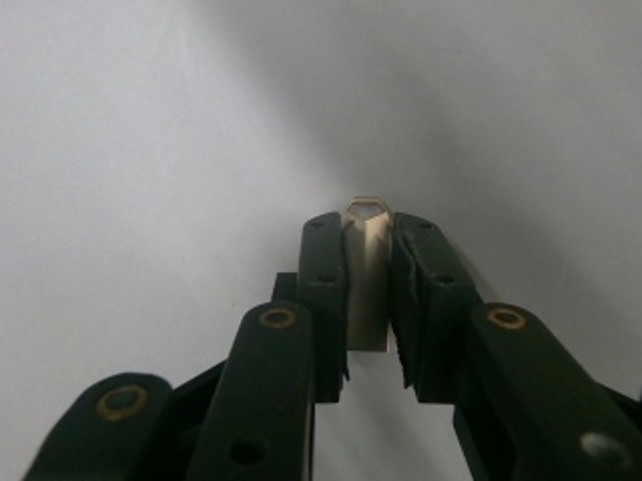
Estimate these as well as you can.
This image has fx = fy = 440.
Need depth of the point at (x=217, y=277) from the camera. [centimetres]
11.5

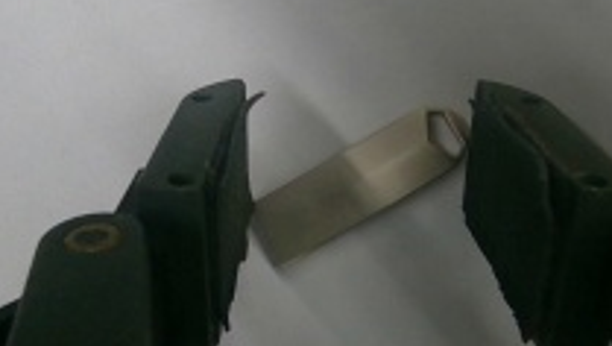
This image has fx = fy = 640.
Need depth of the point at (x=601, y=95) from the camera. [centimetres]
11.0

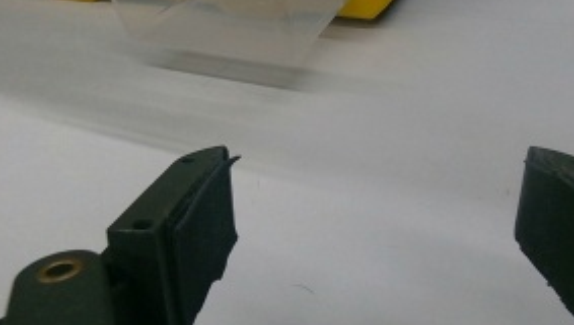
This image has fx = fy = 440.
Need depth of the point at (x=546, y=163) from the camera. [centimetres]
8.5

